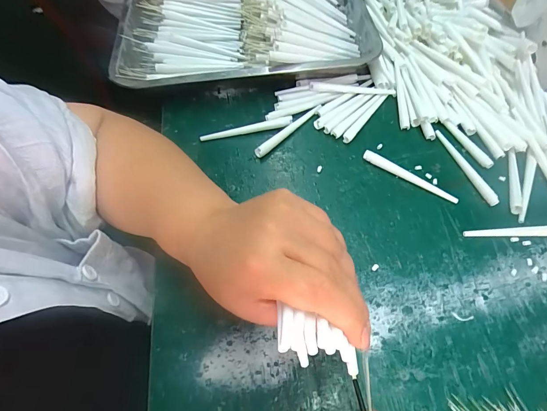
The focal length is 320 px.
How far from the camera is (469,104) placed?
1.255 feet

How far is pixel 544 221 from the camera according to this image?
0.304 meters

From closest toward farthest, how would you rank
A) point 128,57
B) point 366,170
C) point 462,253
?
point 462,253 → point 366,170 → point 128,57

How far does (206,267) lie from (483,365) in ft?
0.787

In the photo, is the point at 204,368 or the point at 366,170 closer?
the point at 204,368

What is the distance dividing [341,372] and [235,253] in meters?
0.156

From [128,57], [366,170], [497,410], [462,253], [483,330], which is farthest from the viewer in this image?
[128,57]

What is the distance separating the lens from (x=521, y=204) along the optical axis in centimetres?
31.4

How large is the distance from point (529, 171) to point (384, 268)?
21.2 cm

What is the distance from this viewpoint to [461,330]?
0.266 metres

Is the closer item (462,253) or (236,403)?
(236,403)

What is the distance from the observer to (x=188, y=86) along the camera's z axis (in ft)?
1.400

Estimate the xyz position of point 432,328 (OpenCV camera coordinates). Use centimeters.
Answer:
(14.1, 10.8, 26.9)

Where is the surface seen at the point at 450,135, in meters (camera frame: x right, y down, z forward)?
(0.220, -0.087, 0.375)

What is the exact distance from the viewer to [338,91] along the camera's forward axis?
0.413 metres

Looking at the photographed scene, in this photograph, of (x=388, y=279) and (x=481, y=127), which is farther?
(x=481, y=127)

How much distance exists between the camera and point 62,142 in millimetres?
266

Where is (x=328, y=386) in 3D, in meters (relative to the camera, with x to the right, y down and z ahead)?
(0.045, 0.145, 0.254)

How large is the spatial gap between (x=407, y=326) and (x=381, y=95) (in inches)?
11.39

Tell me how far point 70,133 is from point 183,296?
6.44 inches

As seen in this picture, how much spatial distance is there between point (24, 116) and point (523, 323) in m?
0.430

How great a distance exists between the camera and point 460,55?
39.5cm

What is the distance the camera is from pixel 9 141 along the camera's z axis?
0.233 metres
